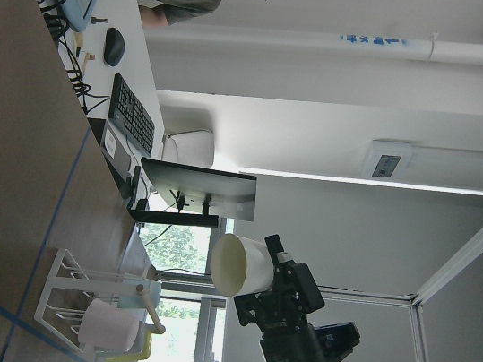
Which side, right or left, should the arm veer to avoid clipping the keyboard seen at (129, 116)?
Answer:
Right.
What sign is the keyboard seen at (129, 116)'s horizontal offset from centre if rightward counts as positive, positive or negative?
Answer:
Negative.
